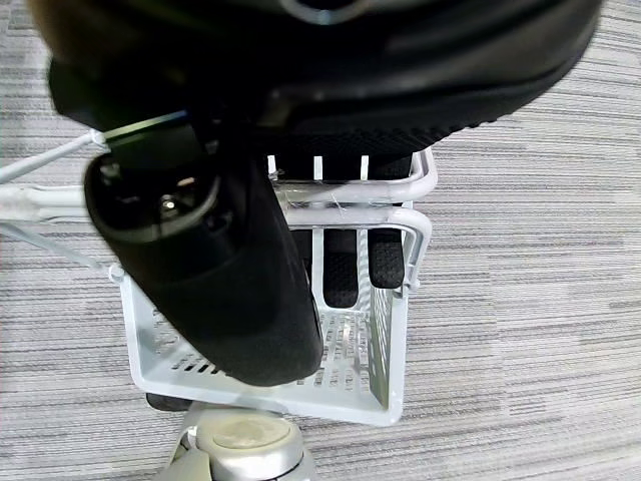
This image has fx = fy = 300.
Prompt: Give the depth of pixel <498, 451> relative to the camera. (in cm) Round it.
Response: approx. 60 cm

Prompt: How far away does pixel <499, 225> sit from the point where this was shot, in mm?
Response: approx. 691 mm

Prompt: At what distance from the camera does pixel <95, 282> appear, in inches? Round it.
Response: approx. 22 in

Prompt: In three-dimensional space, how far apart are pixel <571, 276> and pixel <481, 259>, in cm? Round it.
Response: approx. 22 cm

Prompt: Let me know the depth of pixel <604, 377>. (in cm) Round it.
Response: approx. 66 cm

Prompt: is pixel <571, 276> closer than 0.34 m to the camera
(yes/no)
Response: no

